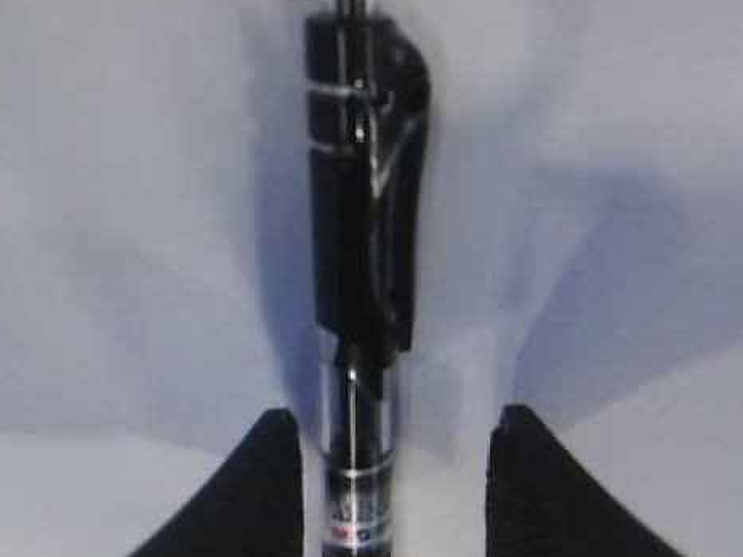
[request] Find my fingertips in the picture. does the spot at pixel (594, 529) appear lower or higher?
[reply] In the picture, the spot at pixel (594, 529) appears lower than the fingertips.
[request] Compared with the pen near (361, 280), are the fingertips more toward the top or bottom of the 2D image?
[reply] The fingertips are closer to the bottom edge than the pen near (361, 280).
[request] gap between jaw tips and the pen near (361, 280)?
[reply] The distance from the fingertips to the pen near (361, 280) is 0.026 meters.
